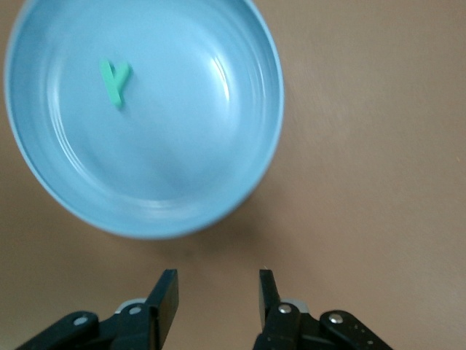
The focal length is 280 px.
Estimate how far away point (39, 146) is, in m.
0.213
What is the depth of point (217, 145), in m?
0.215
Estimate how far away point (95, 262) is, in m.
0.245
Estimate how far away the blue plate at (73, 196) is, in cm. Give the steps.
Actual size ≈ 19.5 cm
Edges: (9, 119), (282, 119)
Size in pixels = 282 - 9 = 273 px
Depth = focal length · actual size / size in pixels = 280 · 19.5 / 273 = 20.0 cm
